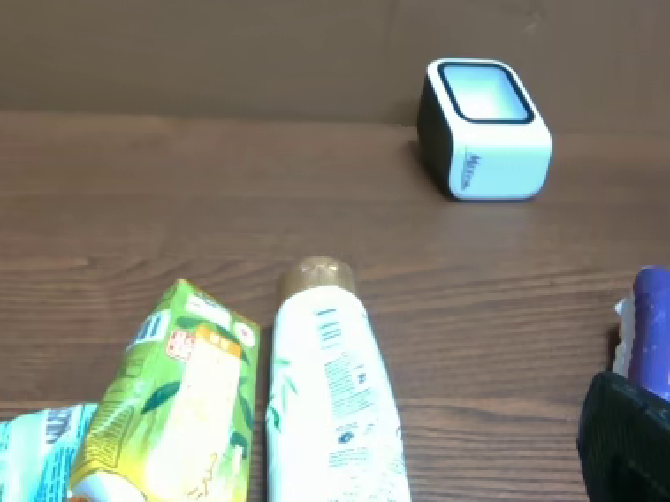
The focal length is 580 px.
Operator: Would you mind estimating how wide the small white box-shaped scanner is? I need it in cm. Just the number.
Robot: 11.0
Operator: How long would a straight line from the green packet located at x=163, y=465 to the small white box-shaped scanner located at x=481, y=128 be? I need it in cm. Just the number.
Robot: 37.6
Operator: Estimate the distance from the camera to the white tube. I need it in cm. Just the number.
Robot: 23.6
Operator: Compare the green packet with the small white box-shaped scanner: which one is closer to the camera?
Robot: green packet
